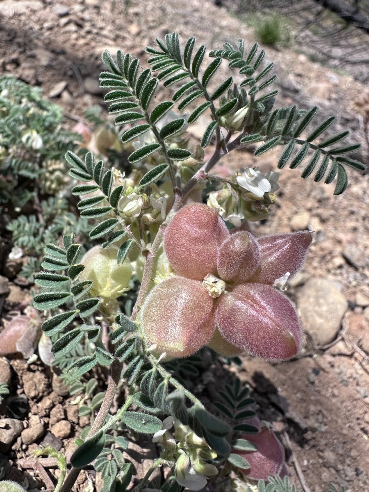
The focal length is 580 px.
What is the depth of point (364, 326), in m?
0.219
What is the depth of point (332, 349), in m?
0.212
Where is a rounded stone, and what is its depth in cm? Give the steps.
Pixel: (321, 309)
Edge pixels: (317, 278), (325, 344)
Apparent span = √((325 - 317)² + (344 - 278)²) = 66 px
True span ≈ 2.5 cm
Distance = focal length × true span / apparent span = 580 × 2.5 / 66 = 22.0 cm
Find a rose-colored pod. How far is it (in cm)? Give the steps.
Pixel: (258, 322)
Edge pixels: (220, 297), (299, 346)
Apparent span = √((299 - 220)² + (346 - 297)²) = 93 px
True span ≈ 1.9 cm
Distance = focal length × true span / apparent span = 580 × 1.9 / 93 = 11.8 cm
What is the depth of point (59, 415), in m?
0.156
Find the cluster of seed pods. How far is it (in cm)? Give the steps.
Pixel: (224, 290)
Edge pixels: (147, 295), (298, 270)
Apparent span = √((298 - 147)² + (295 - 270)²) = 153 px
True span ≈ 3.3 cm
Distance = focal length × true span / apparent span = 580 × 3.3 / 153 = 12.5 cm
